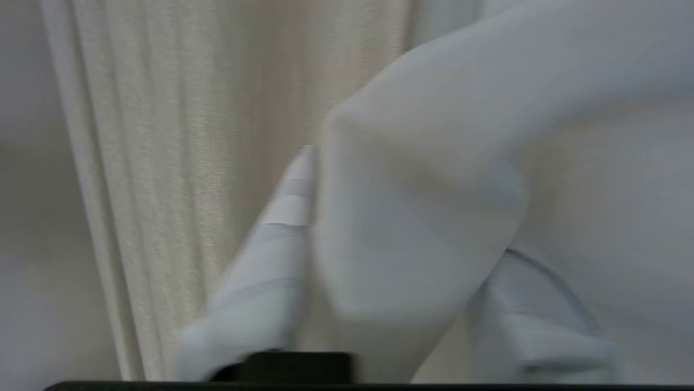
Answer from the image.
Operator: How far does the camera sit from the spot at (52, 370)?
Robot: 47.6 centimetres
